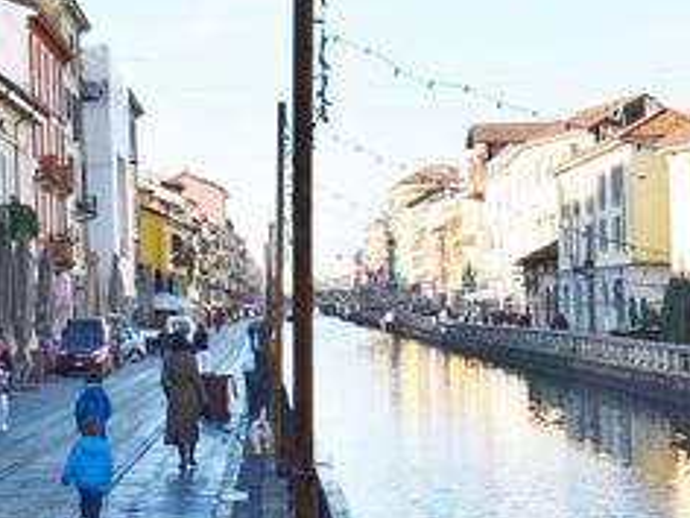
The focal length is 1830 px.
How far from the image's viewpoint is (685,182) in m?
70.4

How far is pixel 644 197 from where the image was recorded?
7894 cm

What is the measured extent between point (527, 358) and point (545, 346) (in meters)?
2.39

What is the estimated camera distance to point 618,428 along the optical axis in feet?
136

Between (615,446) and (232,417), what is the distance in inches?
329

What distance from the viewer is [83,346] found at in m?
53.3

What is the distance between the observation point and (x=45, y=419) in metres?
32.0

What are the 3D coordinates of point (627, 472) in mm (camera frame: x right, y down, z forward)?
(4808, 3649, 31455)

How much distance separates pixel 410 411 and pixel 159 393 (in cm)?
823

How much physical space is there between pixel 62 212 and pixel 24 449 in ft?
169

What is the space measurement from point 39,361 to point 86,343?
197 inches

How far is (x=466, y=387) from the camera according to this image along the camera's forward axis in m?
59.5

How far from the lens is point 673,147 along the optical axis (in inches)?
2813

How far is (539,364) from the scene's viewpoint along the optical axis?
68.5 meters

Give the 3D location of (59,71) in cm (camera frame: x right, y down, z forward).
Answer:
(-1217, -799, 7757)

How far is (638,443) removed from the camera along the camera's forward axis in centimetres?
3738

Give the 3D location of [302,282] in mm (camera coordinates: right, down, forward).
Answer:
(-239, 132, 10227)

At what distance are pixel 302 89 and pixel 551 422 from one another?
34.5 metres
